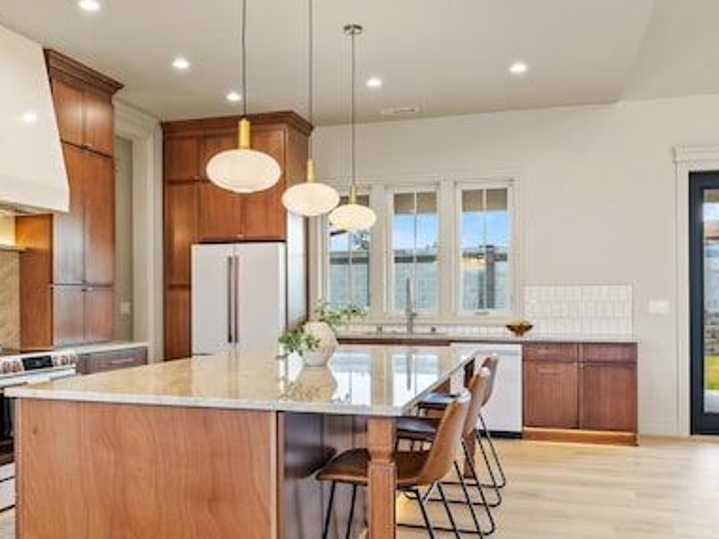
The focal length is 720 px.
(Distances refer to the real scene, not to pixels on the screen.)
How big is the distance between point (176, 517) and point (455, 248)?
4986 millimetres

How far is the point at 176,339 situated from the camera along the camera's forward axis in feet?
22.0

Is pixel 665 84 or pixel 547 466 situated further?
pixel 665 84

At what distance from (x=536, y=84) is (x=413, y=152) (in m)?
1.44

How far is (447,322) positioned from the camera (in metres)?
6.88

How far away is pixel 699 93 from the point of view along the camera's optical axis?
640cm

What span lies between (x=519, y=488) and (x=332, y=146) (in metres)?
4.02

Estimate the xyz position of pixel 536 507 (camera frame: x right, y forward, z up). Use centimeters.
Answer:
(102, 409, -137)

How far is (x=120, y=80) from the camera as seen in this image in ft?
18.5

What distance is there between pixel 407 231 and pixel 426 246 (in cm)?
25

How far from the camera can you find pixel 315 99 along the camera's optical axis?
20.6 ft

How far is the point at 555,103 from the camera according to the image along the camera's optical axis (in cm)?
657

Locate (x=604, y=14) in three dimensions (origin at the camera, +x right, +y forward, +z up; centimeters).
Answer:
(150, 461, 156)

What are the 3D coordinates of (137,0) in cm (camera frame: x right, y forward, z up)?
(-130, 423, 156)

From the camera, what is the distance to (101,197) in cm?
549

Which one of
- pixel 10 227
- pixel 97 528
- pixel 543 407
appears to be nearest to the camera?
pixel 97 528

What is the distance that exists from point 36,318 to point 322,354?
2699 mm

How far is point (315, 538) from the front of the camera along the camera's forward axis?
2746 mm

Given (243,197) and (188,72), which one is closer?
(188,72)

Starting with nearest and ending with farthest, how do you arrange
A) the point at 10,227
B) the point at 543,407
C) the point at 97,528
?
the point at 97,528 → the point at 10,227 → the point at 543,407

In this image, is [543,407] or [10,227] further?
[543,407]

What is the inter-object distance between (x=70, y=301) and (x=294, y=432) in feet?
10.6

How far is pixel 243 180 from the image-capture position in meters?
3.20
